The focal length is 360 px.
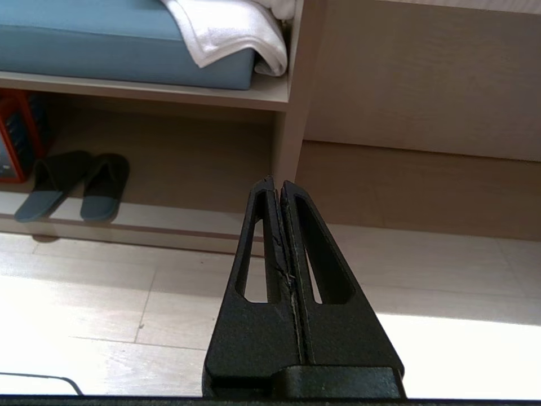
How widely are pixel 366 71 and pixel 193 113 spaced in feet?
1.813

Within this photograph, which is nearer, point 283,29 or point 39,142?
point 283,29

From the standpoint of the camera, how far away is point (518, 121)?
1.210m

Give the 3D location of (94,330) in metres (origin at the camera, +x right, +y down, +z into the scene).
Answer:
(-0.366, 0.263, 0.732)

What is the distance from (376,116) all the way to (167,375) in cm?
96.8

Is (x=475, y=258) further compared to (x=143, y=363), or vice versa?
(x=475, y=258)

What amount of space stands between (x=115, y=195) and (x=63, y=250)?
0.182m

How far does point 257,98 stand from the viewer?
62.4 cm

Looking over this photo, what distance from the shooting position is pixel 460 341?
81.7cm

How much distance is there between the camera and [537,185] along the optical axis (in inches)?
47.70

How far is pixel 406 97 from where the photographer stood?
115.3 cm

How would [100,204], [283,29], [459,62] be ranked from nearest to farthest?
[283,29]
[100,204]
[459,62]

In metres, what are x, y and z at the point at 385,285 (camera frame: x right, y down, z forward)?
(0.276, 0.198, 0.895)

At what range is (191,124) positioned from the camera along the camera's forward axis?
1.150 meters

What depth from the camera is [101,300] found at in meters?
0.781

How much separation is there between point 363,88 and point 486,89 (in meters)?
0.370

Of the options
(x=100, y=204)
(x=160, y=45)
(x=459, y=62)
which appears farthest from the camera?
(x=459, y=62)

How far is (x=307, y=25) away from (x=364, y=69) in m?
0.615

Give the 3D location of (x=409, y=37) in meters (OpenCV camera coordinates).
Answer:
(0.384, -0.460, 1.027)

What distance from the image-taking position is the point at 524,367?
793 millimetres

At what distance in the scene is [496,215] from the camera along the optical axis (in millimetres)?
1105

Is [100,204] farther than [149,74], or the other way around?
[100,204]

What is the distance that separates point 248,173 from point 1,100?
2.078 ft
